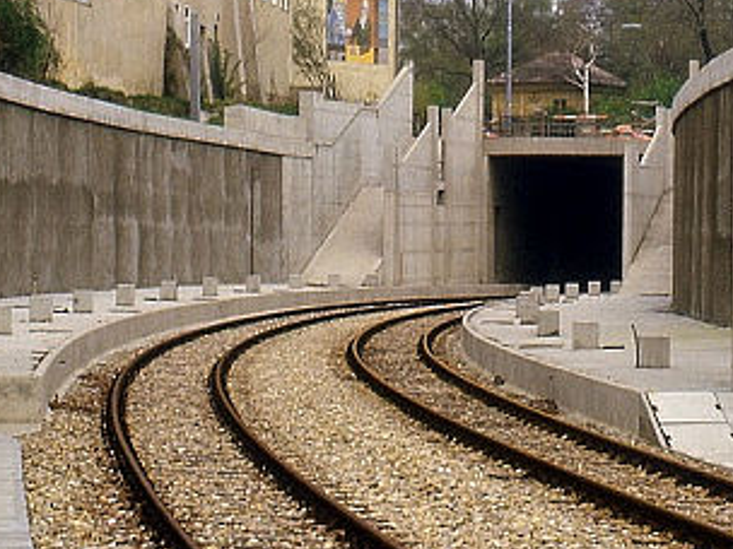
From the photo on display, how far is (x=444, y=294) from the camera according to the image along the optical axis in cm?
5802

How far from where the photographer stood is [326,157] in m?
62.8

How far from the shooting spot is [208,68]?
7464 centimetres

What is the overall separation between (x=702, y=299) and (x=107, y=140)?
14861mm

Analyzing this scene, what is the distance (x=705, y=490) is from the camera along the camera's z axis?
16.1 metres

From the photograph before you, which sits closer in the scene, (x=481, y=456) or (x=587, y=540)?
(x=587, y=540)

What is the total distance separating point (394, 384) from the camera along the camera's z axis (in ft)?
88.6

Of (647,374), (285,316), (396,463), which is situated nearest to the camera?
(396,463)

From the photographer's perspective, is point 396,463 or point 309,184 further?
point 309,184

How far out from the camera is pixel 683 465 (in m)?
16.9

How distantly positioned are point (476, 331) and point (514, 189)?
3830cm

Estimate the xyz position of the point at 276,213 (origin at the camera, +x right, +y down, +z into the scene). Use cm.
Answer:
(-251, -170, 5791)

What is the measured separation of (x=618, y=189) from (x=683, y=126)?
38.5 m

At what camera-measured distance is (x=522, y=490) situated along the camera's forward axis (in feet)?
53.0

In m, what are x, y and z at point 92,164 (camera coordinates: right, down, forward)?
(-5.57, -2.23, 42.61)

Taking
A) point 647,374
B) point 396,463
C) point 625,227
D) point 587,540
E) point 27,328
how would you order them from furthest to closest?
1. point 625,227
2. point 27,328
3. point 647,374
4. point 396,463
5. point 587,540

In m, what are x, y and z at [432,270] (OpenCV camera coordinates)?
(2.00, -0.11, 62.67)

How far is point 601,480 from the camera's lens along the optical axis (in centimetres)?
1676

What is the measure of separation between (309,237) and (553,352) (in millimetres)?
33518

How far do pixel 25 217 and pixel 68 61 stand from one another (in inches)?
1020

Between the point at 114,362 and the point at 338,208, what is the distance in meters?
34.6

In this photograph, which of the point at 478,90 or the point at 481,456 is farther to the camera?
the point at 478,90

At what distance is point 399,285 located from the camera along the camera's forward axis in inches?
2360
